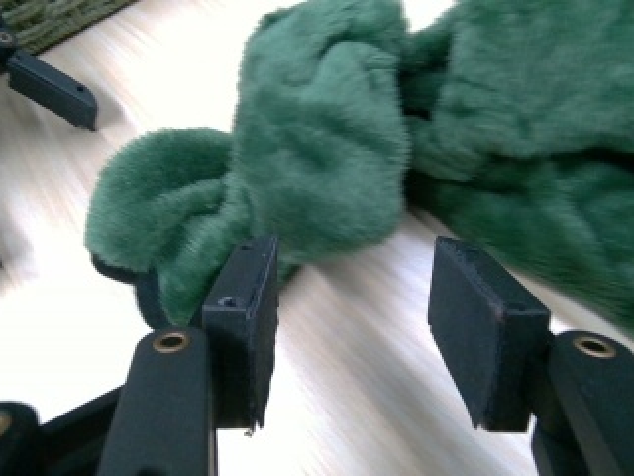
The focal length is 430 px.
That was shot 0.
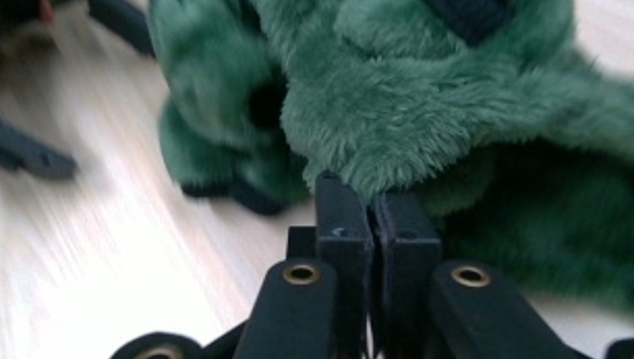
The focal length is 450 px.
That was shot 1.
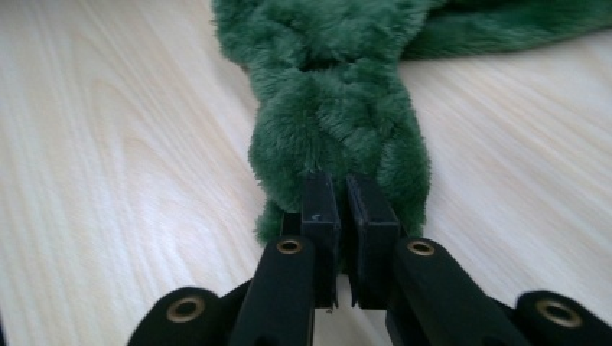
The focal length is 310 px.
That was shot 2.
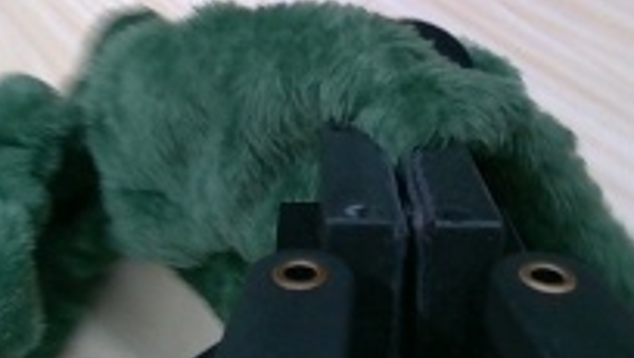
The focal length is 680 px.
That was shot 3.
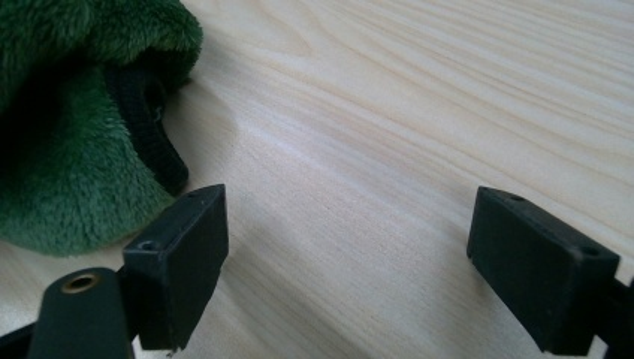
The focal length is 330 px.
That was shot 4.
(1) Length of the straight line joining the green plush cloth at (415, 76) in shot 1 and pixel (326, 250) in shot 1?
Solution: 4.6 centimeters
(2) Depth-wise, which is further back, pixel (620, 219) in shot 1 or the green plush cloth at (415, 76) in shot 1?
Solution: Pixel (620, 219) in shot 1
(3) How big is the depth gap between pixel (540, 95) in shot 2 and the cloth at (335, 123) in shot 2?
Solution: 3.5 centimeters
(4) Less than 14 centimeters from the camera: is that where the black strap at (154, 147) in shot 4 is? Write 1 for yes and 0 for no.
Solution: 1
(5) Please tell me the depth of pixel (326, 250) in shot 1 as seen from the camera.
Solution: 7.7 centimeters
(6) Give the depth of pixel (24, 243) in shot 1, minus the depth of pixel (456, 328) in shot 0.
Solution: 10.6 centimeters
